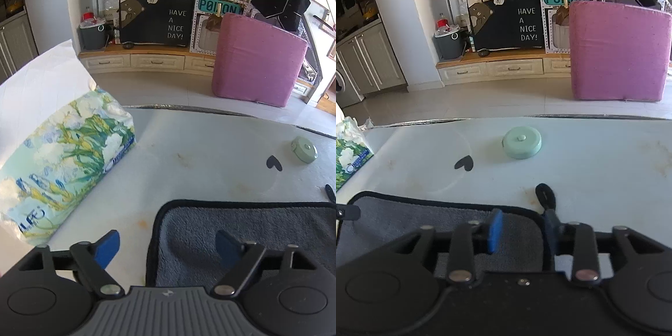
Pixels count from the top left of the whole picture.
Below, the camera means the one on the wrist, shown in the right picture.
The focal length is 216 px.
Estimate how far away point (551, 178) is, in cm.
25.3
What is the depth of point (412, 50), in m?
1.634
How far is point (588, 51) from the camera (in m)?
1.275
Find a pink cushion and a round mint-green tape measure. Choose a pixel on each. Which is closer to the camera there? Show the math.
Pink cushion: at (619, 52), depth ≈ 124.7 cm
Round mint-green tape measure: at (522, 144), depth ≈ 27.8 cm
Comparison: 27.8 < 124.7
Closer: round mint-green tape measure
